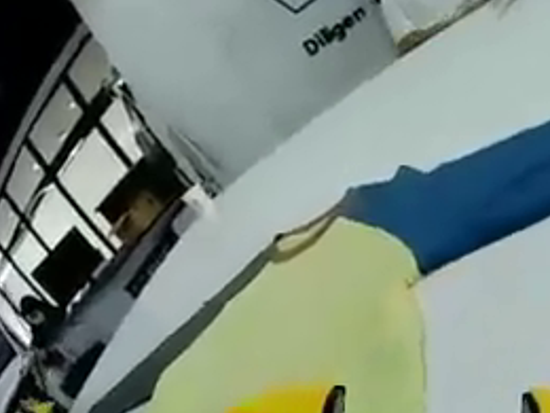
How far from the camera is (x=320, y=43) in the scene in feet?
9.08

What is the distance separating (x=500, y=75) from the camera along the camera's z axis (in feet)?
1.59

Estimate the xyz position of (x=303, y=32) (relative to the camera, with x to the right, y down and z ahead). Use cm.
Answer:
(14.0, -111.5, 276.0)

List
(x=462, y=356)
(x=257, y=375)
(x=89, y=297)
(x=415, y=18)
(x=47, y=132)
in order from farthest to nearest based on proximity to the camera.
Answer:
(x=47, y=132) > (x=89, y=297) > (x=415, y=18) > (x=257, y=375) > (x=462, y=356)

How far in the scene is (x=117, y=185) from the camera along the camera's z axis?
4.11m

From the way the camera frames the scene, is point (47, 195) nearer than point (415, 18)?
No

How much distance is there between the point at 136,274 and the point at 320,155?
6.767 feet

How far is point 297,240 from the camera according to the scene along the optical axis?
1.726 feet

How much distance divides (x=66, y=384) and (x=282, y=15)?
2948 millimetres

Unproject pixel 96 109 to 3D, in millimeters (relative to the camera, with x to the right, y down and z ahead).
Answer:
(-1818, -895, 4112)

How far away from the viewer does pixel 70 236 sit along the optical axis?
10.624 ft

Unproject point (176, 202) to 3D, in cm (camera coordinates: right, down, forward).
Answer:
(-66.7, -2.3, 296.3)

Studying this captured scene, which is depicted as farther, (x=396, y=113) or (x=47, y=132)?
(x=47, y=132)

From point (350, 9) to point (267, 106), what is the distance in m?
0.84

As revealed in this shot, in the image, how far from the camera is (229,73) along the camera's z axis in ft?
9.63

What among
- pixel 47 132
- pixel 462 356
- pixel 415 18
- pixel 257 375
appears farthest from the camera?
pixel 47 132

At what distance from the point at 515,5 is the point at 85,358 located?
3144mm

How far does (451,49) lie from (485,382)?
30.46 inches

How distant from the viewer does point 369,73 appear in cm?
276.8

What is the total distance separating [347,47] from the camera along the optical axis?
2734 mm

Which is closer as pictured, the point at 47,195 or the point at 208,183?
the point at 208,183

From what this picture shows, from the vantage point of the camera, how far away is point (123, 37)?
292.7cm

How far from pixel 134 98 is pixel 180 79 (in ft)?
1.15
